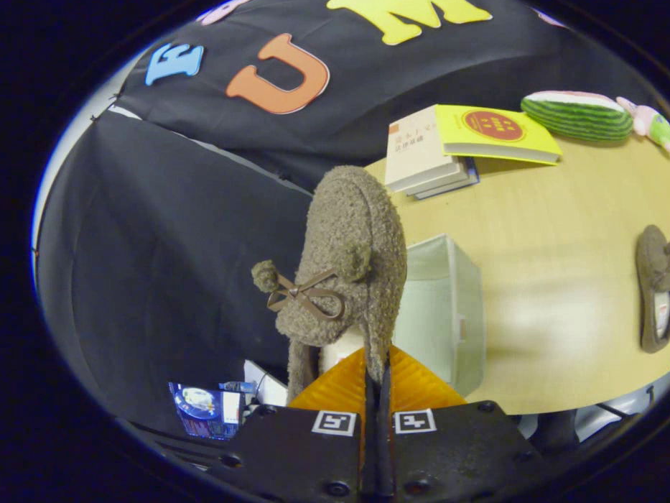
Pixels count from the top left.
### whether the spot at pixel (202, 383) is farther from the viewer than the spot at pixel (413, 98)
Yes.

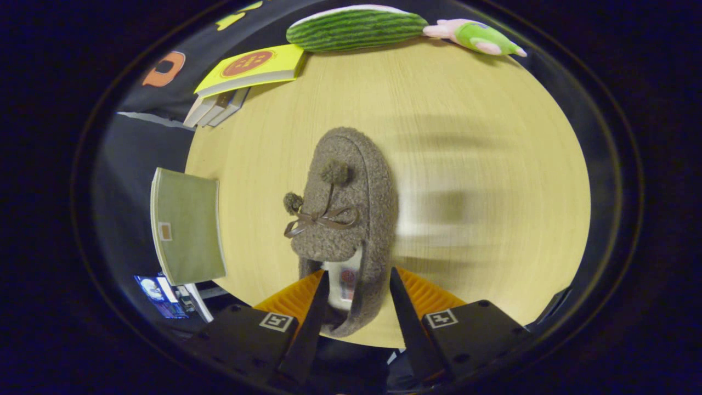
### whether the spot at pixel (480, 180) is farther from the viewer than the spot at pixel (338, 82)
No.

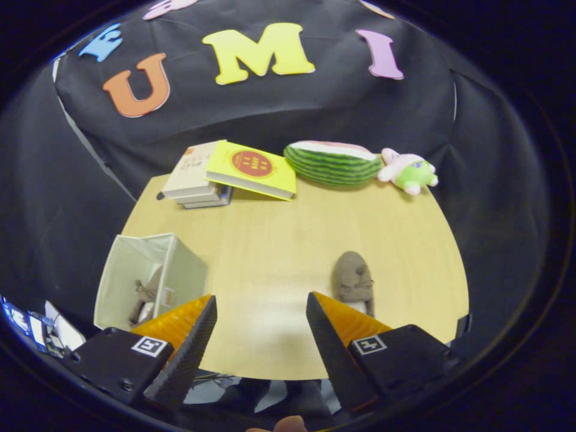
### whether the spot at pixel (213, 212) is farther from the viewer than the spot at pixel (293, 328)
Yes.

